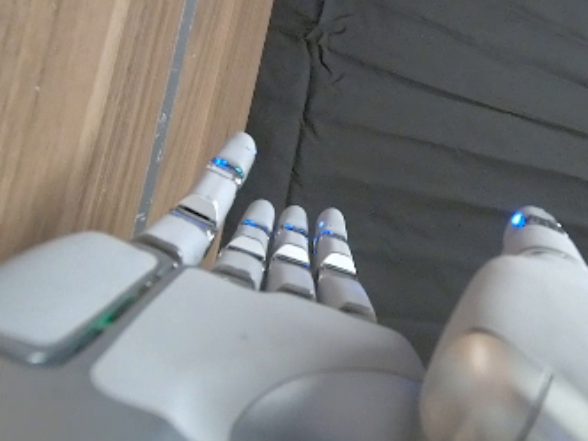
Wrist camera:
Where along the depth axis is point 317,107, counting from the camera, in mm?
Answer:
644 mm.
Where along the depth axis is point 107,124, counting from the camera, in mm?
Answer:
220 mm.
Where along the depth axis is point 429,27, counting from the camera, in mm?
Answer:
651 mm.
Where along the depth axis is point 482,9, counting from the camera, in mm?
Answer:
652 mm.
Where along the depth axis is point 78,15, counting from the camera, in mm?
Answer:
180 mm.
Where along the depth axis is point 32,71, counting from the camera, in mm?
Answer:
165 mm.
